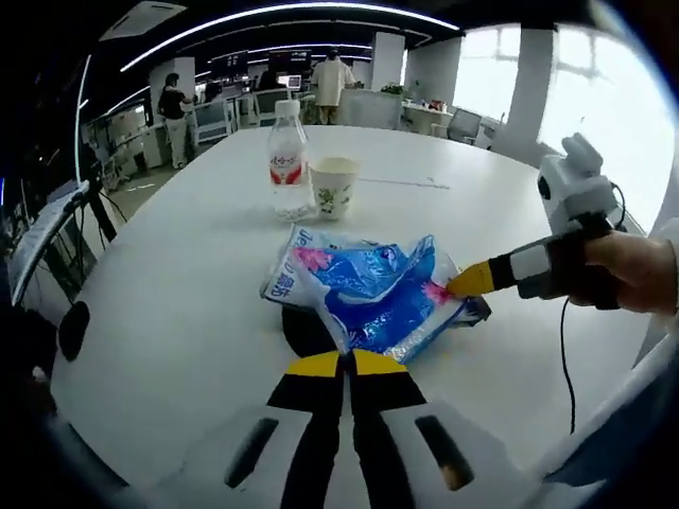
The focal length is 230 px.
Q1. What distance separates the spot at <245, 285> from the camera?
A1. That's 0.238 meters.

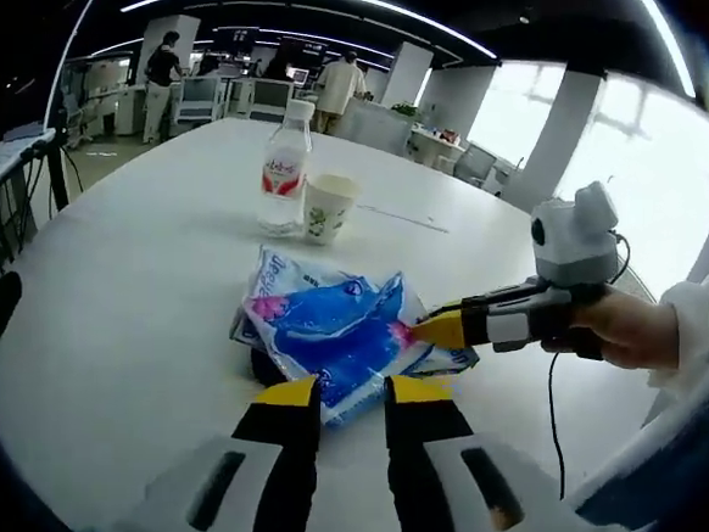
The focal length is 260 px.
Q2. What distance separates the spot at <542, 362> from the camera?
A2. That's 0.292 meters.

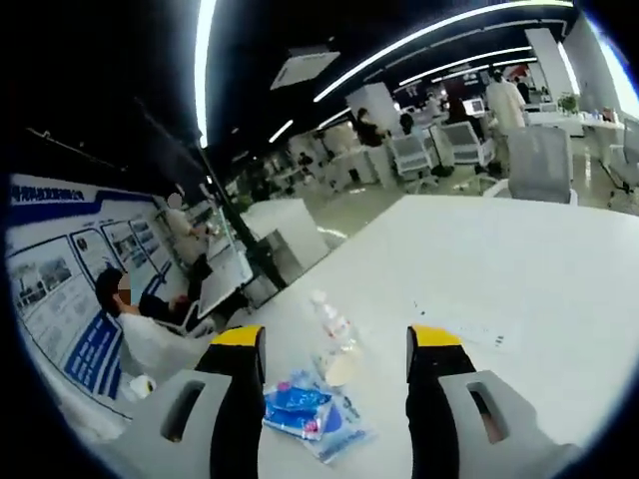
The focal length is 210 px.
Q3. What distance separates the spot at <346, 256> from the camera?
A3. That's 0.816 meters.

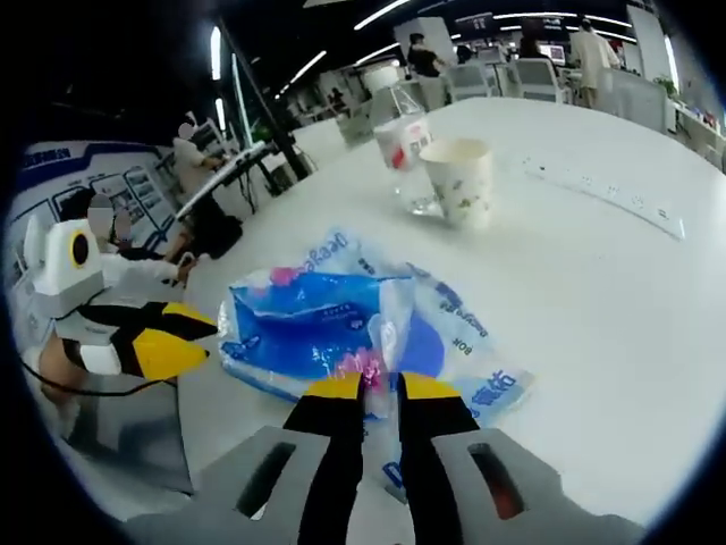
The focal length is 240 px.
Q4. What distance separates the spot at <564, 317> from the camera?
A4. That's 0.136 meters.

